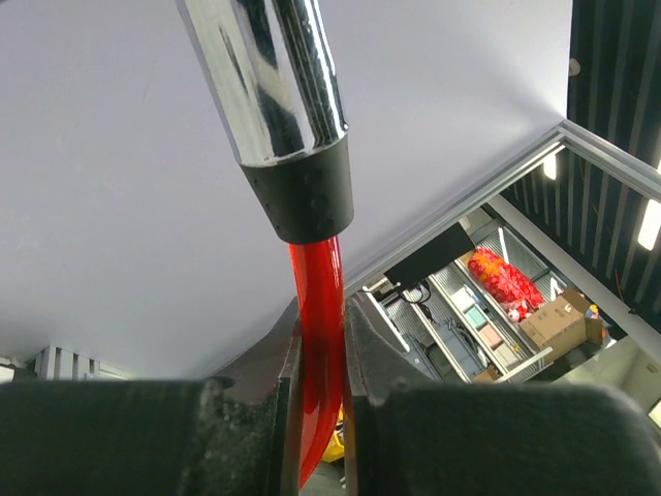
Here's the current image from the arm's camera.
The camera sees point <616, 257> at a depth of 337 centimeters.
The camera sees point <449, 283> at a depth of 410 centimeters.
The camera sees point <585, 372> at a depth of 362 centimeters.
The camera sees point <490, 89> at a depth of 62 centimeters.
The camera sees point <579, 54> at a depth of 271 centimeters.
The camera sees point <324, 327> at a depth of 10 centimeters.
